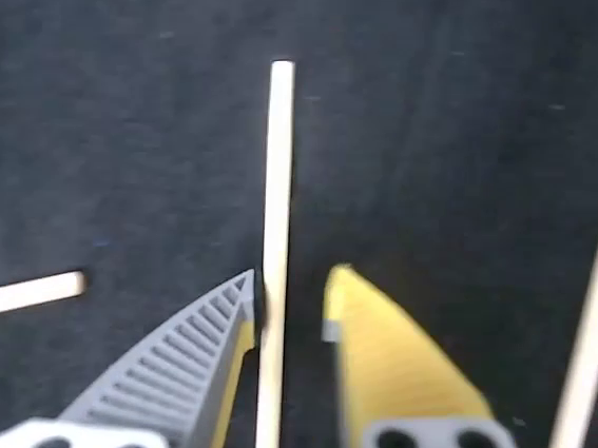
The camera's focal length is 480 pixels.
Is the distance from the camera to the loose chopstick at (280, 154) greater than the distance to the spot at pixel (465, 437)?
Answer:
yes
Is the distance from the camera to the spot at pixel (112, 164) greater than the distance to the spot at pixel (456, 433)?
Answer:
yes
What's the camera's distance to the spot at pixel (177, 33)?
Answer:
roughly 10.8 cm
